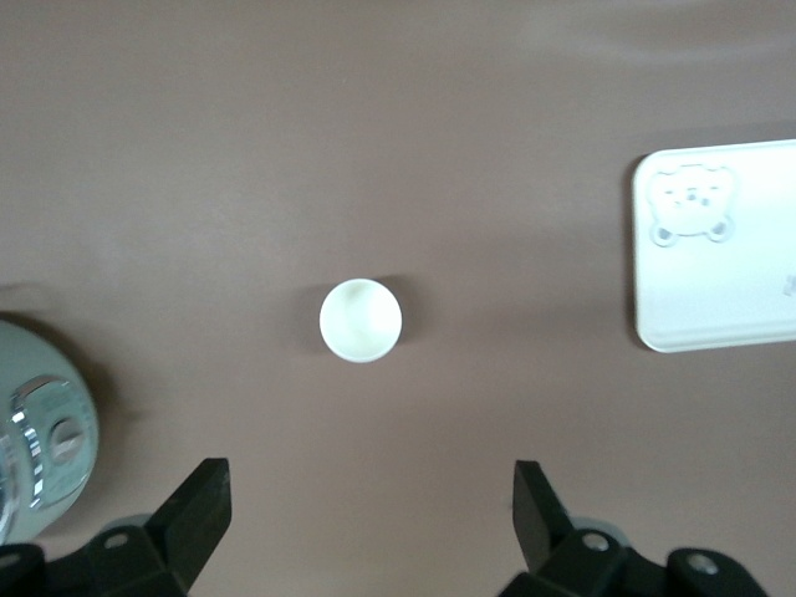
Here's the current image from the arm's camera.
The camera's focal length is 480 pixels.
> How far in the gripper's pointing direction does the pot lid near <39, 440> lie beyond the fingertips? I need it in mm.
That'd be 255 mm.
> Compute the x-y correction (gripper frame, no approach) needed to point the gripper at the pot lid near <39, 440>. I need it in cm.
You'd move 31.4 cm left and 8.3 cm down.
